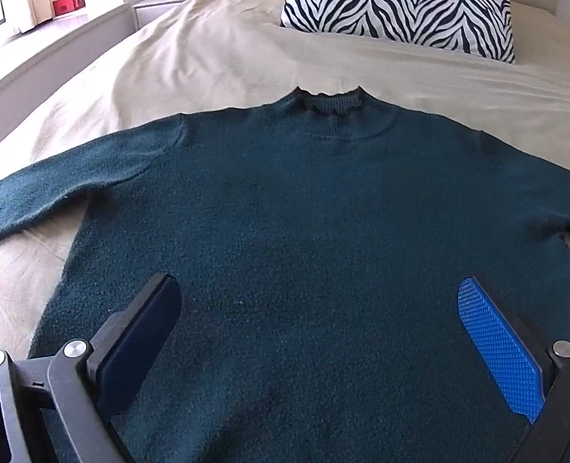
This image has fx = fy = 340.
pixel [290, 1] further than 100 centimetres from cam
no

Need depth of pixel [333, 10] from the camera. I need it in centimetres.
about 65.5 centimetres

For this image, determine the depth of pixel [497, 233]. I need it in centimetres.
about 27.0 centimetres

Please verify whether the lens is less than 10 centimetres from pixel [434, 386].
no

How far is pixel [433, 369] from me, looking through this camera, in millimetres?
about 210 millimetres

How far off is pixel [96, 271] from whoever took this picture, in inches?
about 10.6 inches

